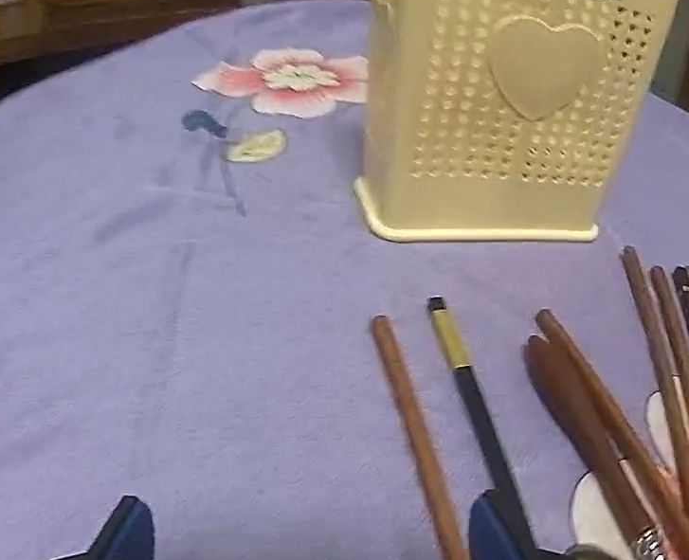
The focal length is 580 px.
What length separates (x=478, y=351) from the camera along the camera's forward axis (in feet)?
0.761

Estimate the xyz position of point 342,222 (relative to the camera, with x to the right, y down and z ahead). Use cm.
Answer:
(-0.1, -2.9, 29.5)

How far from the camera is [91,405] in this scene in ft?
0.633

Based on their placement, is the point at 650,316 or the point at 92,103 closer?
the point at 650,316

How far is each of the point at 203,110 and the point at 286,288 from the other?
207 mm

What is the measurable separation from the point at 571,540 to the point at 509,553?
96 millimetres

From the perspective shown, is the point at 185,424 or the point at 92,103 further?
the point at 92,103

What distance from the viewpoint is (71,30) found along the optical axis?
0.688 meters

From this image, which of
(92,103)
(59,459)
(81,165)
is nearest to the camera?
(59,459)

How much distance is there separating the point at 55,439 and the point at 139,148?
0.727 feet

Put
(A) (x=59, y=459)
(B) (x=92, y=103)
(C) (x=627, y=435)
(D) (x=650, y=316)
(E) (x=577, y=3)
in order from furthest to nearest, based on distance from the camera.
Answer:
(B) (x=92, y=103) → (D) (x=650, y=316) → (E) (x=577, y=3) → (C) (x=627, y=435) → (A) (x=59, y=459)

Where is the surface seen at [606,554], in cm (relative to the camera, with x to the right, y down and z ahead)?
(8.8, 8.7, 16.2)

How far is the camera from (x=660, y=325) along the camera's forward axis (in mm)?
249

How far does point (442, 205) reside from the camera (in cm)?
28.1

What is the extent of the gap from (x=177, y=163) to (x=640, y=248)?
27.6 cm

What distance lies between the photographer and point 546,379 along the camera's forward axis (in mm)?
211

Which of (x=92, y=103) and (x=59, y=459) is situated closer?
(x=59, y=459)

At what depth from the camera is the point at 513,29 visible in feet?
0.731

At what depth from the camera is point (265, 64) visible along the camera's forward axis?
1.596ft

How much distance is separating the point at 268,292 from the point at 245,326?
23 mm

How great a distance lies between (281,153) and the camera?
350 mm

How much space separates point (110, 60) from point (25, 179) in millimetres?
235

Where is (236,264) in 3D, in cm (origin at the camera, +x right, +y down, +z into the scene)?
(-4.9, -0.7, 26.2)
